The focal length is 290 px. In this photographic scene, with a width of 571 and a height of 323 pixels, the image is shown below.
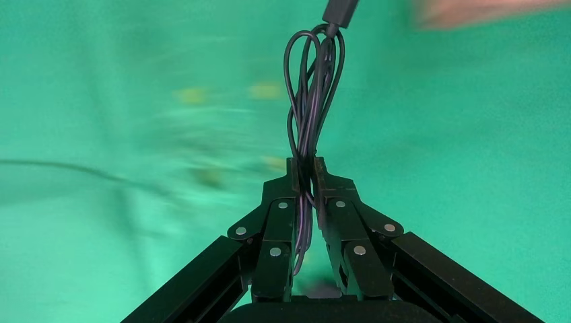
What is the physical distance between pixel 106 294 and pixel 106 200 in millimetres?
78

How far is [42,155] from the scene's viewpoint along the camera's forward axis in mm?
209

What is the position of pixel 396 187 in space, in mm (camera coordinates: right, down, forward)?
(100, 21, 271)

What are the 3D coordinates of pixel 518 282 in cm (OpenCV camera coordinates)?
(25.6, 13.0, 32.2)

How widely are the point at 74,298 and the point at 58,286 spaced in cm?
1.5

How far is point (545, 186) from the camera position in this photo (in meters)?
0.304

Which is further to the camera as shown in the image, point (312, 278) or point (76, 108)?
point (312, 278)

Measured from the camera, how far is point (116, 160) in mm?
220

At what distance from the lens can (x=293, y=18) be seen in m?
0.230

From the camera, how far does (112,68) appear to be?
0.209 meters

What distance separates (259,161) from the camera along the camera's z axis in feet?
0.795

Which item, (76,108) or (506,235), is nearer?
(76,108)

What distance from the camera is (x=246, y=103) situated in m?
0.233

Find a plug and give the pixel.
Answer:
[343,10]

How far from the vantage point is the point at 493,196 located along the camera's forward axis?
0.966 feet

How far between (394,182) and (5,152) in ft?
1.000

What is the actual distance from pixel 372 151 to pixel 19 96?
0.268 m
